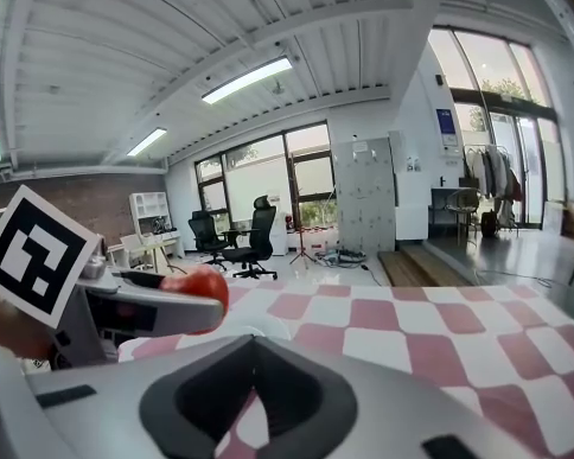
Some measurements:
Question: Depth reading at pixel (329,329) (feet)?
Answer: Looks like 0.8 ft.

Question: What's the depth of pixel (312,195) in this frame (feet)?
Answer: Estimated at 12.6 ft.

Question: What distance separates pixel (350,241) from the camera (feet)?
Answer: 10.1 ft.

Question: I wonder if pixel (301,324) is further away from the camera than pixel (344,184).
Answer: No

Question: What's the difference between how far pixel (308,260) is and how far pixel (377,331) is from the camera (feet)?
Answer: 9.5 ft behind.

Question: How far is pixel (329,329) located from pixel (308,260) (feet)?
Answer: Just about 9.6 ft.

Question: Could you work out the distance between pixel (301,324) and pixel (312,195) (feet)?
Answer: About 12.2 ft, straight-line.

